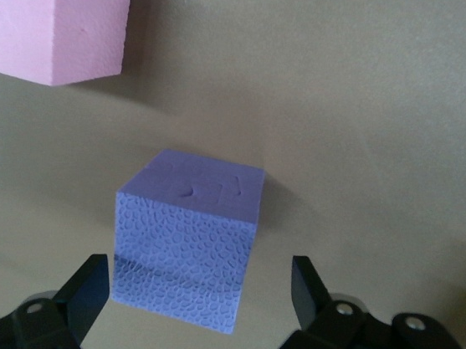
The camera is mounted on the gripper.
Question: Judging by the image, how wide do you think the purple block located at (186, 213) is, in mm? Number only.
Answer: 58

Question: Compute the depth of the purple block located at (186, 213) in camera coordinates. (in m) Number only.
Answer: 0.13

